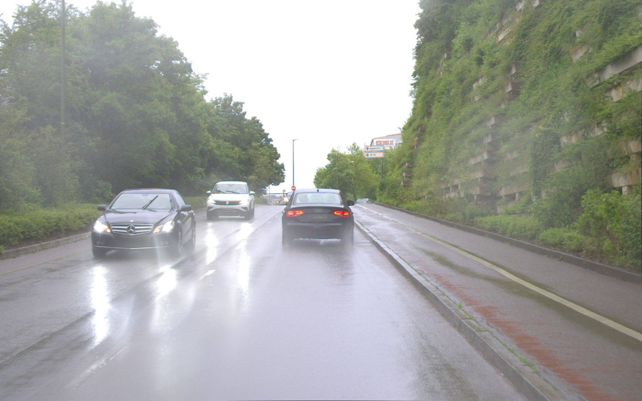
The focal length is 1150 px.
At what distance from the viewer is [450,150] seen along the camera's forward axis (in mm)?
50539

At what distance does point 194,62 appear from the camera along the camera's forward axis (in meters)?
51.7

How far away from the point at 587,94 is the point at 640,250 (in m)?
9.80

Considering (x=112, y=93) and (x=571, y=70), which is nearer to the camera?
(x=571, y=70)

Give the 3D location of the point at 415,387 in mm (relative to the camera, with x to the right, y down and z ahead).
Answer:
(709, 1400, 8444)

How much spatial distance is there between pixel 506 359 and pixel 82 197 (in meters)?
29.3

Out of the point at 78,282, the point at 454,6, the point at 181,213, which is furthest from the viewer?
the point at 454,6

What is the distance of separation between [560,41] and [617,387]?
27.1 meters

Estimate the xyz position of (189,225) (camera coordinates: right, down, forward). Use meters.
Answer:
(-2.70, 0.59, 23.87)

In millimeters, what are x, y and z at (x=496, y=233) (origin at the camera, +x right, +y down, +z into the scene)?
(4323, 880, 27823)

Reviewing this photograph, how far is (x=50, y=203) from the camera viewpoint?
2991 cm

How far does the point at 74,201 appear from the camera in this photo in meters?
34.6

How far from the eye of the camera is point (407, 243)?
1013 inches

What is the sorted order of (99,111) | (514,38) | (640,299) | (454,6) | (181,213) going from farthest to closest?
(454,6), (514,38), (99,111), (181,213), (640,299)

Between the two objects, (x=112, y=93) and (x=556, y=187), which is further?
(x=112, y=93)

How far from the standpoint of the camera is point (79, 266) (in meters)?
19.9

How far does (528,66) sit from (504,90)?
2.77 m

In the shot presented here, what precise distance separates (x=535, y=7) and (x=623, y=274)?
25.6 meters

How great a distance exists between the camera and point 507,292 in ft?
47.7

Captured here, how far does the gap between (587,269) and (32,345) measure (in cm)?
963

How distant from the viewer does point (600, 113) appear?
23.6 metres

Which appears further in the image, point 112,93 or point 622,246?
point 112,93

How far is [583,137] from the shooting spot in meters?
25.5
